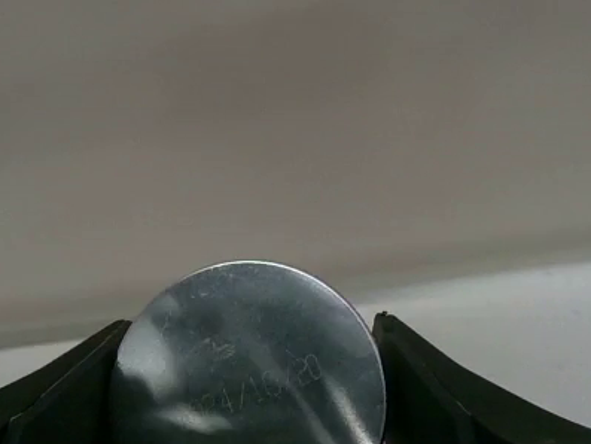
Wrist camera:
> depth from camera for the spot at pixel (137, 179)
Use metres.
Roughly 0.502 metres
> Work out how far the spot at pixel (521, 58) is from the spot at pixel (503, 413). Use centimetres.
Roughly 37.2 centimetres
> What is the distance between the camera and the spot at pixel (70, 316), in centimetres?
Roughly 64.0 centimetres
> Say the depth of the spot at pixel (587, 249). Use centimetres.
Roughly 52.9 centimetres
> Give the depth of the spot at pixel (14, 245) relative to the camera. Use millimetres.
Roughly 573 millimetres
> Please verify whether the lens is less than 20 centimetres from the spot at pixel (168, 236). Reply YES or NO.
NO
